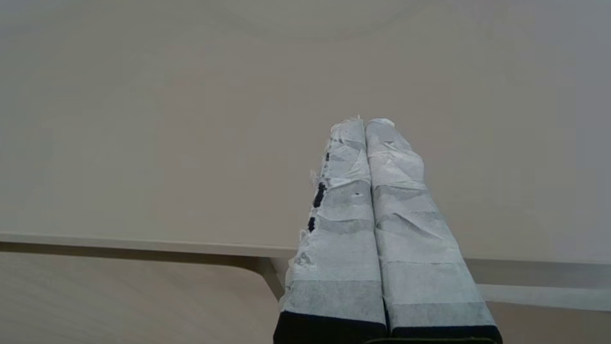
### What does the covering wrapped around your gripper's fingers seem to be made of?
It seems to be whitish tape, wrinkled and worn in places.

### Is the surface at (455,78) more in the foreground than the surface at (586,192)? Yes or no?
no

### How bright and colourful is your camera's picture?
The picture is rather dim, with muted, greyish-beige colours.

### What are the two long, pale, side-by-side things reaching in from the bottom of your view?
They look like my own gripper's two fingers, held together.

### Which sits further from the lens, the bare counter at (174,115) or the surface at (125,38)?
surface at (125,38)

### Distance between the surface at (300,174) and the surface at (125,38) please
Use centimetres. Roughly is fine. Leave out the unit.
20

